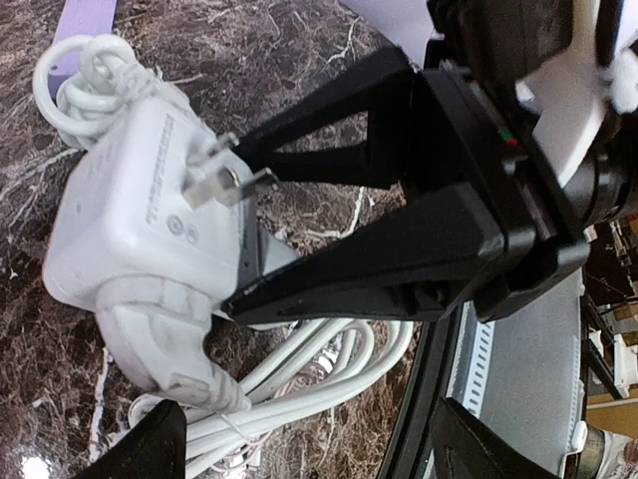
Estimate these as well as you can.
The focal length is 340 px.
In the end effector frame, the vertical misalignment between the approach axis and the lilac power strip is 7.1 inches up.
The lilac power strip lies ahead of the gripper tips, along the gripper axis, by 8.1 inches.
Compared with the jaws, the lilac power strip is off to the left.
